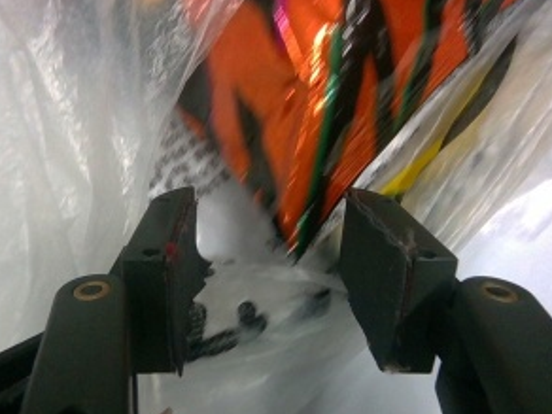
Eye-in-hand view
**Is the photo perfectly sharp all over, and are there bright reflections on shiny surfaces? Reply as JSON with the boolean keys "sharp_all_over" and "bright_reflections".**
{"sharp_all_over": false, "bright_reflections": true}

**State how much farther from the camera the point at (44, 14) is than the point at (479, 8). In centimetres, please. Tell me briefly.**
The depth of the point at (44, 14) exceeds that of the point at (479, 8) by 4.1 centimeters.

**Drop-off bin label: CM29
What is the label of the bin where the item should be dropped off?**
The item should go in the bin labelled CM29.

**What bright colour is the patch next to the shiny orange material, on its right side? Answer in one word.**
Yellow

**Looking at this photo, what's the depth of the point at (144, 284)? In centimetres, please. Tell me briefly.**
From where the picture was taken, the point at (144, 284) is about 7.2 centimeters away.

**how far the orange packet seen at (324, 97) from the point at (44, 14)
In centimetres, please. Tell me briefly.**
The distance from the orange packet seen at (324, 97) to the point at (44, 14) is 13.6 centimeters.

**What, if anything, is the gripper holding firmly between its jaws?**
The jaws are apart and don't appear to be holding anything firmly.

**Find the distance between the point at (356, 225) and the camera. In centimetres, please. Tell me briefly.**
The distance between the lens and the point at (356, 225) is 9.4 centimeters.

